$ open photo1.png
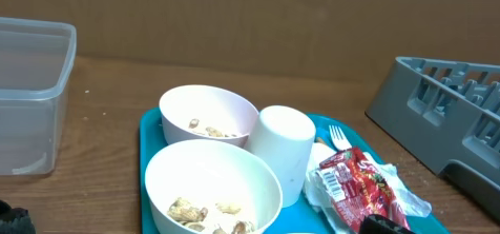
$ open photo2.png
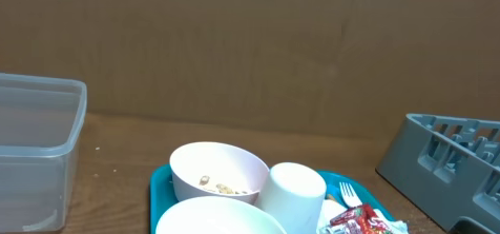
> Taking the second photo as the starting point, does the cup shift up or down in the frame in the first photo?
Up
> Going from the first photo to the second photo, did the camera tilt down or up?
Up
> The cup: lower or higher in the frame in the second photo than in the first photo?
Lower
